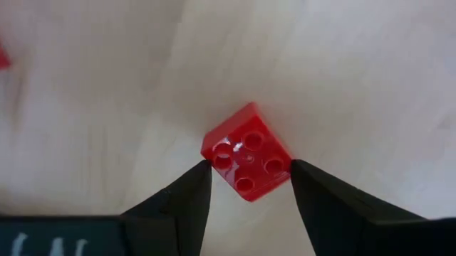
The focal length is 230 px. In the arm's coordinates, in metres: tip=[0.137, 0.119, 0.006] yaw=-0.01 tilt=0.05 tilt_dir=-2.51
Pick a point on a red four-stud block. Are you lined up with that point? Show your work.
Red four-stud block: pixel (247, 161)
Where the gripper would land: (251, 169)
Offset right in the picture ~ -0.003 m
Offset up in the picture ~ 0.008 m
Picture right, in the arm's axes = (cos(yaw), sin(yaw)) = (cos(-0.01), sin(-0.01)) = (1.000, -0.010)
Picture up, in the arm's axes = (-sin(yaw), cos(yaw)) = (0.010, 1.000)
Move = offset right * picture right + offset up * picture up = -0.003 * (1.000, -0.010) + 0.008 * (0.010, 1.000) = (-0.003, 0.008) m
Target = tip + move = (0.137, 0.119) + (-0.003, 0.008) = (0.134, 0.127) m
Distance to move = sqrt((-0.003)**2 + 0.008**2) = 0.009 m
Lined up (within 0.02 m)? 0.009 < 0.02, so yes
